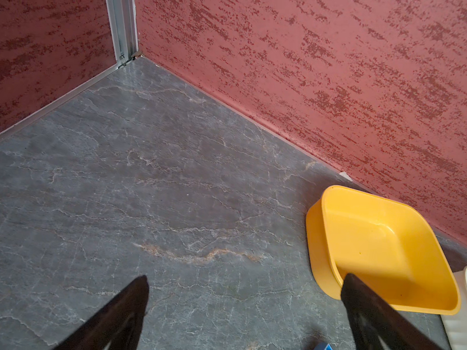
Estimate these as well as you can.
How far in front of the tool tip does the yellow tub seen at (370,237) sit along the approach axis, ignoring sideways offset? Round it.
Around 0.23 meters.
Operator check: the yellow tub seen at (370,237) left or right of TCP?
Right.
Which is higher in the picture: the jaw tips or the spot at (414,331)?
The jaw tips.
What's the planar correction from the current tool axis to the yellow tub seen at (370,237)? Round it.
Right: 0.25 meters, down: 0.19 meters.
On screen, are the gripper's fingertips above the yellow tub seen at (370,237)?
No.
